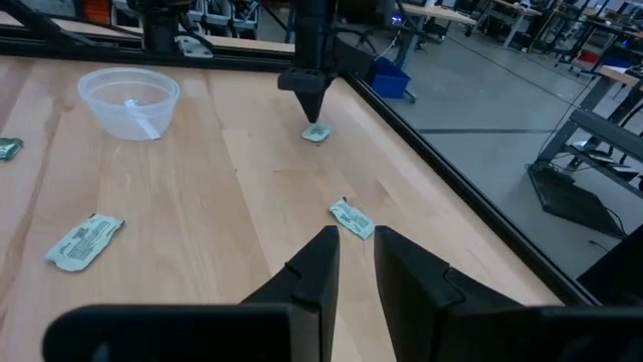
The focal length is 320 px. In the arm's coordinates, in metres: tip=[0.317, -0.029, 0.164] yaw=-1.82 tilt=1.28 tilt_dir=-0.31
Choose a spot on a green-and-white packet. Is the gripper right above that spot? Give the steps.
Green-and-white packet: pixel (83, 242)
Where the gripper would land: below the image
Error right in the image ≈ -0.183 m
Error up in the image ≈ 0.107 m
Image right, in the arm's axes = (cos(yaw), sin(yaw)) = (cos(-1.82), sin(-1.82)) = (-0.247, -0.969)
Image up, in the arm's axes = (-sin(yaw), cos(yaw)) = (0.969, -0.247)
Move = error right * image right + error up * image up = -0.183 * (-0.247, -0.969) + 0.107 * (0.969, -0.247) = (0.149, 0.151) m
Goal = tip + move = (0.317, -0.029) + (0.149, 0.151) = (0.466, 0.122) m
Length of the move = sqrt(0.149^2 + 0.151^2) = 0.212 m
Lined up (within 0.02 m)? 0.212 >= 0.02, so no
